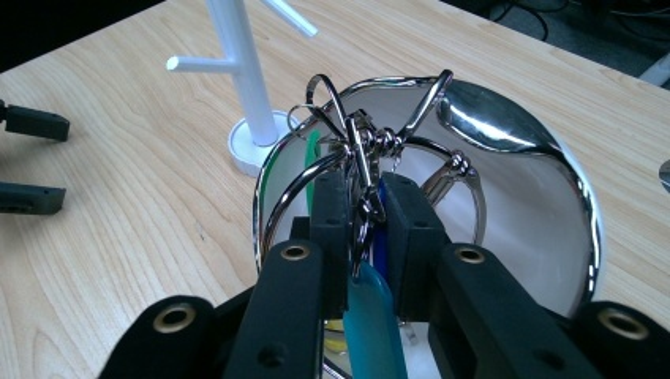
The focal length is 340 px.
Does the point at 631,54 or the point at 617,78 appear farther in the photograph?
the point at 631,54

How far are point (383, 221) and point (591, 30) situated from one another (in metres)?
1.80

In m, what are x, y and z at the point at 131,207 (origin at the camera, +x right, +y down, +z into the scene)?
(-0.150, 0.013, 0.253)

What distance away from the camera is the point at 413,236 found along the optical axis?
7.8 cm

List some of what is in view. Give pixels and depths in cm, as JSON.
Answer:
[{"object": "white plastic peg stand", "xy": [244, 78], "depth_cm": 21.0}, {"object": "teal tag", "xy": [372, 311], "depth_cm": 8.7}, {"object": "polished round metal bowl", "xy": [545, 182], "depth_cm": 12.1}]

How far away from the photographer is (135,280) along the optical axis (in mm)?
220

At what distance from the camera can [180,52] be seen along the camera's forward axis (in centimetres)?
36.3

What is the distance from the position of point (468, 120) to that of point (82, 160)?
306mm

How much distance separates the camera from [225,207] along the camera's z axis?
0.25m

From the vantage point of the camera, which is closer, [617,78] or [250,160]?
[250,160]

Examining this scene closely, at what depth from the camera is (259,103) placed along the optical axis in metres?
0.23

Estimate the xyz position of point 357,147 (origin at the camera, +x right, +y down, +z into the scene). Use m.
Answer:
(0.009, -0.015, 0.122)

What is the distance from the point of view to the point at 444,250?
76 mm

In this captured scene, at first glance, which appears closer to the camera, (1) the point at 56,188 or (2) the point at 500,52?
(1) the point at 56,188

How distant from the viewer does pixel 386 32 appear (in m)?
0.36

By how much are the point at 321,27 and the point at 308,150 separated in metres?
0.26

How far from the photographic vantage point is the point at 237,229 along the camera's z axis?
0.24 metres

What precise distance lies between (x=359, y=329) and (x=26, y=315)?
0.24 meters
